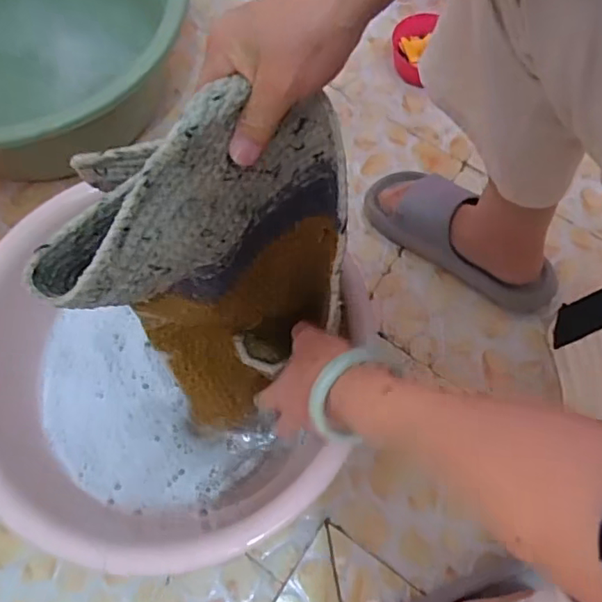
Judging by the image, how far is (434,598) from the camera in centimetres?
56.8

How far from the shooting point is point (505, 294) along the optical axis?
0.672 meters

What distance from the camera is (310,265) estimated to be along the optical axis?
1.624 ft

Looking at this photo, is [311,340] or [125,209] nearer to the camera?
[125,209]

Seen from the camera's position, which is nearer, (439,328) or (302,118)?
(302,118)

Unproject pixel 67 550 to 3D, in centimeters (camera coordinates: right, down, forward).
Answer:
(-19.5, 20.8, 44.7)

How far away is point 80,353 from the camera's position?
0.603 m

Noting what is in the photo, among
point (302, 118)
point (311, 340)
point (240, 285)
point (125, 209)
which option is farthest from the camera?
point (240, 285)

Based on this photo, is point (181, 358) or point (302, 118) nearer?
point (302, 118)

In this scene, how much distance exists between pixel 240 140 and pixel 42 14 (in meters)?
0.596

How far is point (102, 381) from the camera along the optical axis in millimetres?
602

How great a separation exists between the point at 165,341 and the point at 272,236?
182 mm

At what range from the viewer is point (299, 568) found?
58.0 cm

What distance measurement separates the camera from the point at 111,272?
33.2 centimetres

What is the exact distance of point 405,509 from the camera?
0.607 m

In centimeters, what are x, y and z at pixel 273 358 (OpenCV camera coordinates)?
(-2.7, 5.7, 53.0)

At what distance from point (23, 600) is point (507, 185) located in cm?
65.7

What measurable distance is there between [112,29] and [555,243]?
26.60 inches

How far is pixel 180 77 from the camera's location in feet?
2.663

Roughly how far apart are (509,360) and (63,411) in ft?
1.735

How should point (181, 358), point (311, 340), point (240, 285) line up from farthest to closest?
1. point (181, 358)
2. point (240, 285)
3. point (311, 340)

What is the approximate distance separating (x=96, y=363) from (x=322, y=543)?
0.323 meters

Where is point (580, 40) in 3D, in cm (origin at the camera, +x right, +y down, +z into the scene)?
(18.1, -16.8, 34.5)
